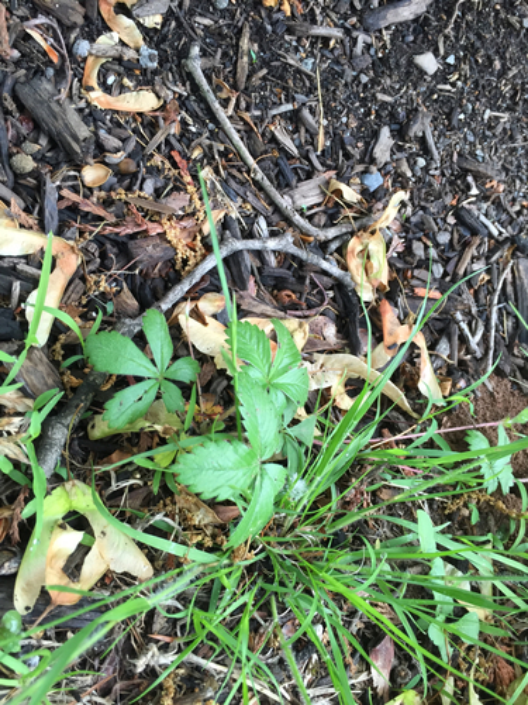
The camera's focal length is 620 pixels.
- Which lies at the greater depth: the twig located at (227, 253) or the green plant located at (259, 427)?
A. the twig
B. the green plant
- A
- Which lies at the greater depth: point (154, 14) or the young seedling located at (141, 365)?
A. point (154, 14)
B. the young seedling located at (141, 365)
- A
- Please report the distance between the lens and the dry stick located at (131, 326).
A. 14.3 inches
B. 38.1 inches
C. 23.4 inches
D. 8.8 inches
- D
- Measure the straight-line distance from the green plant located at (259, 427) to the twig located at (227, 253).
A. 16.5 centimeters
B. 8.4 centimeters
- B
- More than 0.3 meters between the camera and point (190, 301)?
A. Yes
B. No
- B
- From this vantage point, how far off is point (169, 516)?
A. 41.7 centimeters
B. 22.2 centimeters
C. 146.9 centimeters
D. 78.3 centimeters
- B
